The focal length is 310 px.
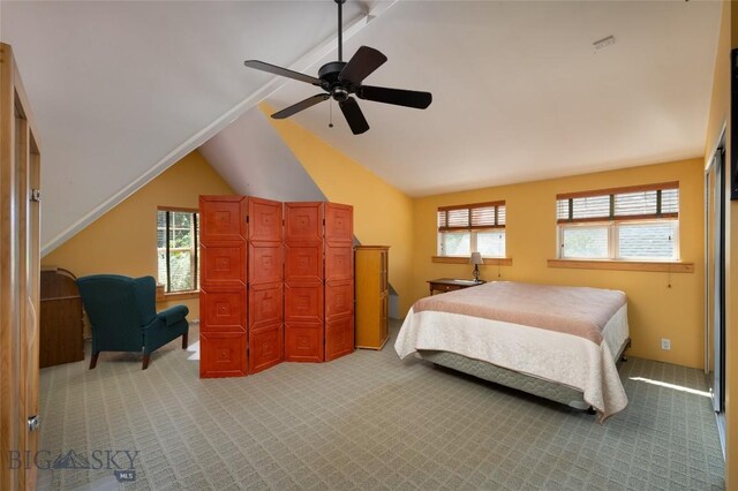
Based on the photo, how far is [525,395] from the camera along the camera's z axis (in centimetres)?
292

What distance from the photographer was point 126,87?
6.57 feet

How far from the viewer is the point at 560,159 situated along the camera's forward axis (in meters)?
3.94

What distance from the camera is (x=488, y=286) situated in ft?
13.9

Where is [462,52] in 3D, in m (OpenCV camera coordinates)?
(0.77, -1.59, 2.55)

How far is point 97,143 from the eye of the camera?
7.73ft

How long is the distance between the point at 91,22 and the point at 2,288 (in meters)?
1.45

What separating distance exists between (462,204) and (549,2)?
3641 mm

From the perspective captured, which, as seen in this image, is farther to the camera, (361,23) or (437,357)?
(437,357)

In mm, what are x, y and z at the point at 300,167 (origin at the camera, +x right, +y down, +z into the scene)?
(-921, -1045, 4160)

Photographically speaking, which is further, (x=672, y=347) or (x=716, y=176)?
(x=672, y=347)

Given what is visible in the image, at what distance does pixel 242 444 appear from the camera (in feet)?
7.28

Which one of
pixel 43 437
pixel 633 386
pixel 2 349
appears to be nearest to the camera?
pixel 2 349

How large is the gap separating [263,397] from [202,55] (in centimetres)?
284

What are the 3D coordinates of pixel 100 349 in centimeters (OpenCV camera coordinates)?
(-305, 119, 352)

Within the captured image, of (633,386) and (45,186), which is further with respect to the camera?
(633,386)

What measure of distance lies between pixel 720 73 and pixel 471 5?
1697 millimetres

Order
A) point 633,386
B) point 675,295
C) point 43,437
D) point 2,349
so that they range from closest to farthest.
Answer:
point 2,349, point 43,437, point 633,386, point 675,295

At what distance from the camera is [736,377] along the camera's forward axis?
1534 mm

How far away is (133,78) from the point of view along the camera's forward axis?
197 centimetres

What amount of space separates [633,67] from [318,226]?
322 cm

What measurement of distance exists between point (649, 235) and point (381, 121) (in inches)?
143

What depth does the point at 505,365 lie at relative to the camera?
110 inches
